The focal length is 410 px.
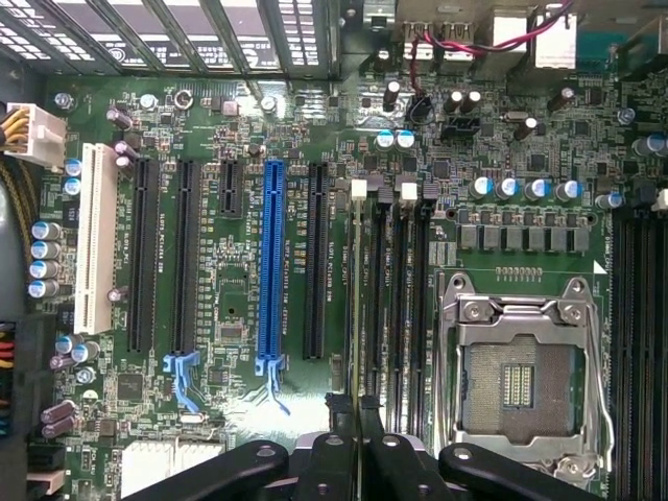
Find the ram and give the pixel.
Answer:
[356,304]

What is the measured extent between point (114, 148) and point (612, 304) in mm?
249

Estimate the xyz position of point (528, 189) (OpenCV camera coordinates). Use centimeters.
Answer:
(9.1, -3.1, 19.1)

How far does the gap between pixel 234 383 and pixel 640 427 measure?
0.190 meters

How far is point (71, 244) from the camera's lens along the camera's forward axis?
196mm

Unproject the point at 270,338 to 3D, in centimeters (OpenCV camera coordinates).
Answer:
(-2.8, 3.8, 18.6)

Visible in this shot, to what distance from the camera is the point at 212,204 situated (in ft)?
0.645

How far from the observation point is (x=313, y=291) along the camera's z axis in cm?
19.2

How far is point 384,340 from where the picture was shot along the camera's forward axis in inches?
7.58

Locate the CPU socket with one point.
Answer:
[518,376]

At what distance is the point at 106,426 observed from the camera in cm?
19.4

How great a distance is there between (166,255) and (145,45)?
93 millimetres

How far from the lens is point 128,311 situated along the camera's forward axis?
0.189 meters

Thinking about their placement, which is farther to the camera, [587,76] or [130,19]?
[587,76]

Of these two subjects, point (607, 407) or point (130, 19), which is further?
point (607, 407)

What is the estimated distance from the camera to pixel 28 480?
0.184 metres

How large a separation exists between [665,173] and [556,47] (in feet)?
0.281

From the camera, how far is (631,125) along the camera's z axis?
196 millimetres
